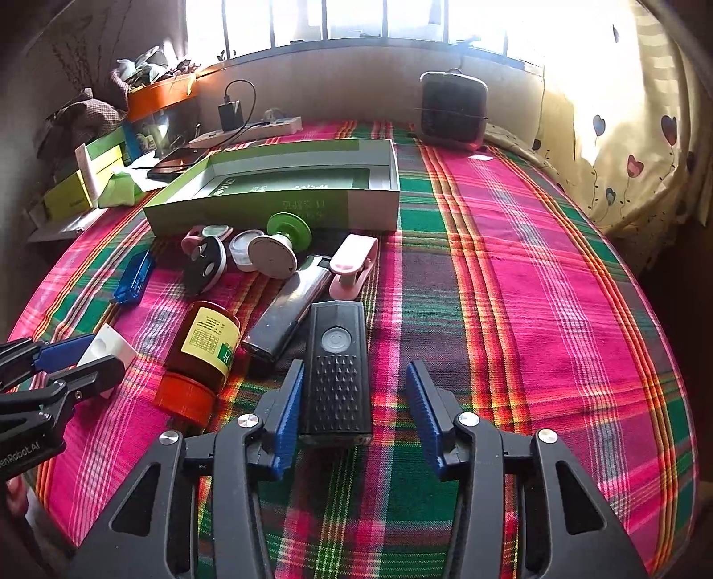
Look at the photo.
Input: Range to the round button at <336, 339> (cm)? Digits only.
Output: 11.5
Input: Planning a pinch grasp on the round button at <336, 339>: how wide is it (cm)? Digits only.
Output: 1.2
